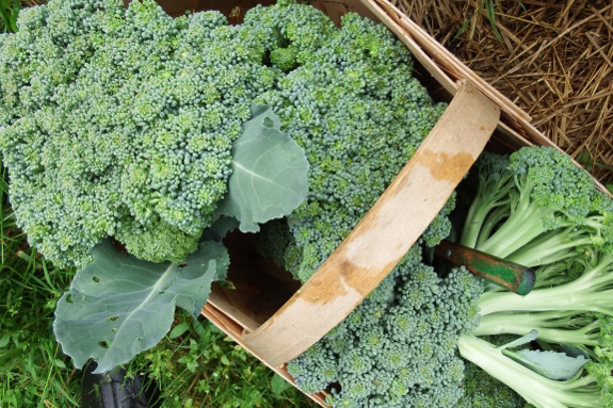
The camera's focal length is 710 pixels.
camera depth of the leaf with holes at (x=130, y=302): 26 inches
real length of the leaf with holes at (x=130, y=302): 7 inches
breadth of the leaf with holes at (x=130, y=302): 4 inches
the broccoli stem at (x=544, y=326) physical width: 1 inch
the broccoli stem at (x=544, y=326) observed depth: 29 inches
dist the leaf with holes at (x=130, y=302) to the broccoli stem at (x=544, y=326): 16 inches
